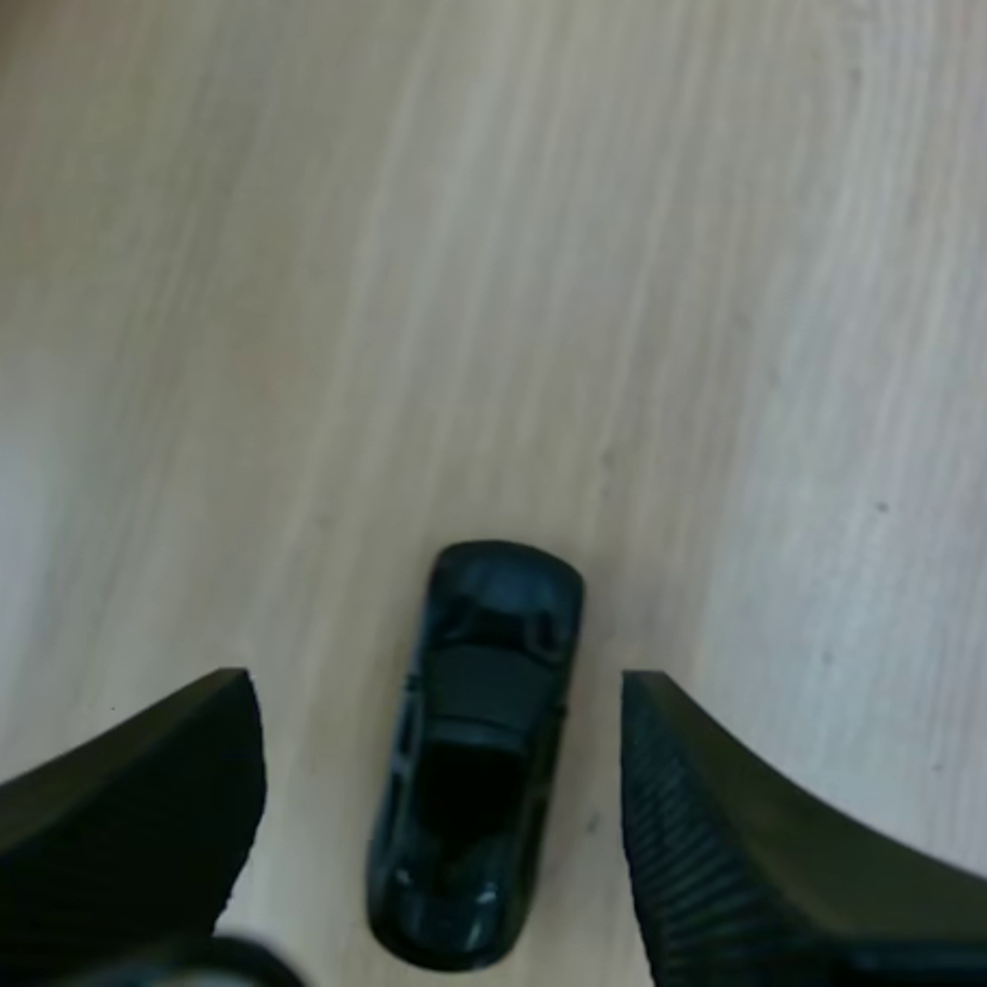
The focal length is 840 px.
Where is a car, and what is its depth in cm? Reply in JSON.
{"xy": [477, 795], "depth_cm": 13.0}
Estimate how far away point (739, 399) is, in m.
0.160
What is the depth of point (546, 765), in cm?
13.6
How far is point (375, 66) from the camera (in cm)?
16.7
